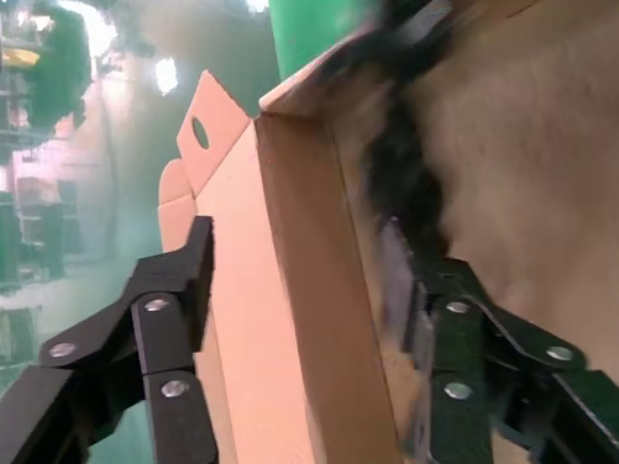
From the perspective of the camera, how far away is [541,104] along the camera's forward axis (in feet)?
0.744

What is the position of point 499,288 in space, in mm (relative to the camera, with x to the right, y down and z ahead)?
(83, 25, 244)

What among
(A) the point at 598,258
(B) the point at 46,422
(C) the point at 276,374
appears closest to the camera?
(B) the point at 46,422

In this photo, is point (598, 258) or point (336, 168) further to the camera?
point (336, 168)

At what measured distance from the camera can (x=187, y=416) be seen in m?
0.088

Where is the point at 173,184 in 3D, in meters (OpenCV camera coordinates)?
(-0.115, -0.040, 0.444)

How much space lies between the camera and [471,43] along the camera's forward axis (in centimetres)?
24.6

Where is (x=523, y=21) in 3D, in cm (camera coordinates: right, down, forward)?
(8.8, -8.8, 23.0)

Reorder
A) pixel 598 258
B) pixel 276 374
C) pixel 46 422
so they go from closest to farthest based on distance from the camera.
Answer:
pixel 46 422 < pixel 598 258 < pixel 276 374

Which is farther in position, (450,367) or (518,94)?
(518,94)

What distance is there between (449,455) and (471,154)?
186 millimetres

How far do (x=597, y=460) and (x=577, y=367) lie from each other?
0.019 meters

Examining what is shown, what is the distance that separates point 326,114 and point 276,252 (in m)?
0.083

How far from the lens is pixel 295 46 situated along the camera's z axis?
339 mm

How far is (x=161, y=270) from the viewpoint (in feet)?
0.436

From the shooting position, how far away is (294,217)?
0.287 metres

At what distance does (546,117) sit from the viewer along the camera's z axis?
8.90 inches

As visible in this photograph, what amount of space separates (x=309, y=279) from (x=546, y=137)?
0.129m

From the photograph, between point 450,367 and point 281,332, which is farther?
point 281,332

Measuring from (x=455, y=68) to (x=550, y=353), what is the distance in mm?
174

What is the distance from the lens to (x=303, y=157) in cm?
29.8

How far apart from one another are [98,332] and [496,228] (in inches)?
7.32

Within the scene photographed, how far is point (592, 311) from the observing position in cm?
21.8
